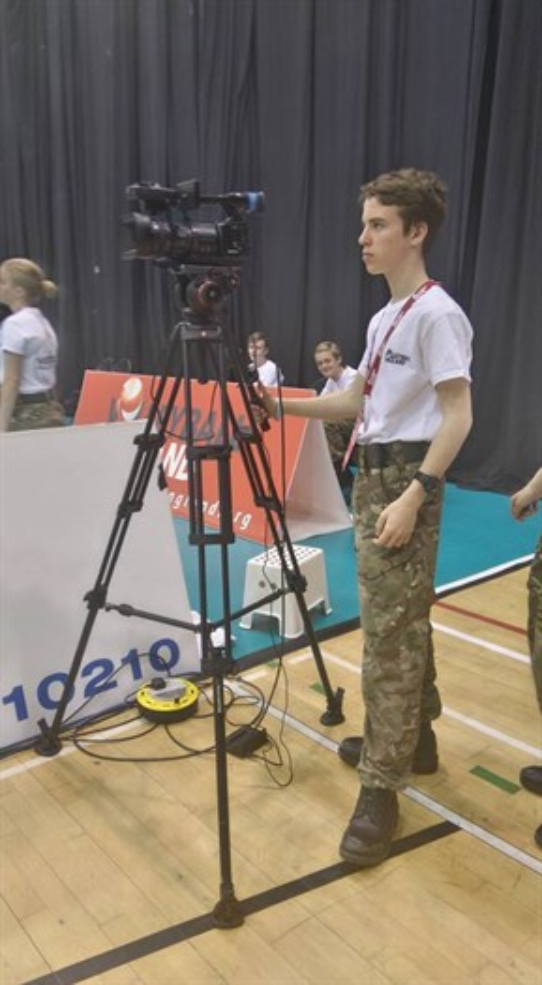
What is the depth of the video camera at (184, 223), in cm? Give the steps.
Edges: (126, 196), (262, 209)
True size: about 30.9 cm
Apparent size = sqrt((262 - 126)^2 + (209 - 196)^2) = 137 px
Focal length: about 800 px
Distance = focal length * true size / apparent size = 800 * 30.9 / 137 = 180.4 cm
